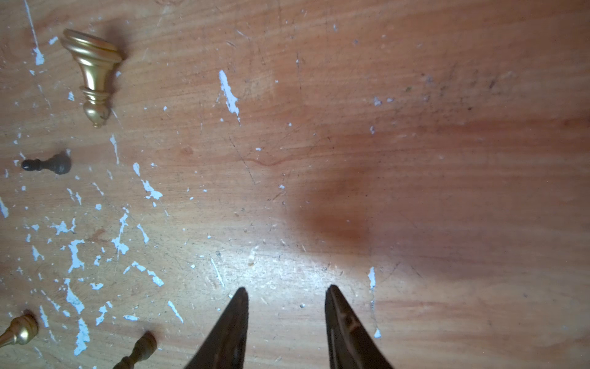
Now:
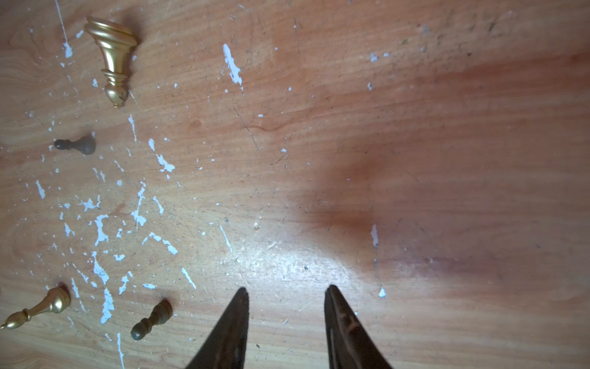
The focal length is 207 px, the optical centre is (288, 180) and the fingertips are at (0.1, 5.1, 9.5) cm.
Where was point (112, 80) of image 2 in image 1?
[91, 99]
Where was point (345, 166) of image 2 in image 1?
[345, 207]
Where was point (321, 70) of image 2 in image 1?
[323, 109]
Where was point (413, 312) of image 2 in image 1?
[407, 353]
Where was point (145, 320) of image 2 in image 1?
[127, 358]
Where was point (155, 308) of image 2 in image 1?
[139, 342]
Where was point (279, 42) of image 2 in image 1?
[280, 75]
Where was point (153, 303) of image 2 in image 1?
[135, 336]
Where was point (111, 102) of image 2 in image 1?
[90, 120]
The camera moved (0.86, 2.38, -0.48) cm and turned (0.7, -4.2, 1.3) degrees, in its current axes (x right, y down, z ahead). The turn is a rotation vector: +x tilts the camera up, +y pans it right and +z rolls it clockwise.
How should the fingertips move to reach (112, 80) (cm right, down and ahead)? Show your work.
Match in image 1: (91, 99)
Lens distortion: small, but non-square pixels can throw off triangulation
Depth ≈ 16.2 cm
Right of the camera ≈ -13.8 cm
Down from the camera ≈ -7.2 cm
From the fingertips = (right, down, depth) − fingertips = (-13.8, -7.2, 16.2) − (0.1, 5.1, 9.5) = (-13.9, -12.3, 6.7) cm
Between the fingers? no
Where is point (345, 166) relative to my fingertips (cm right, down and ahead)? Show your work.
Match in image 1: (345, 207)
Lens distortion: small
Corrected for the turn = (345, 207) rotated by (-0.7, 4.2, -1.3) degrees = (362, 209)
Shift in y = 209 − 166 = 43 px
Pixels from centre = 209 − 180 = 29 px
Depth = (focal length × move down − pixels from centre × move ahead) ÷ shift = (207 × 2.38 − 29 × (-0.48)) ÷ 43 = (492.66 − (-13.92)) ÷ 43 = 506.58 ÷ 43 = 11.8 cm
Right of the camera = (x − centre x) × depth ÷ focal length = (345 − 288) × 11.8 ÷ 207 = 3.2 cm
Down from the camera = (y − centre y) × depth ÷ focal length = (166 − 180) × 11.8 ÷ 207 = -0.8 cm
From the fingertips = (right, down, depth) − fingertips = (3.2, -0.8, 11.8) − (0.1, 5.1, 9.5) = (3.1, -5.9, 2.3) cm
Between the fingers? no
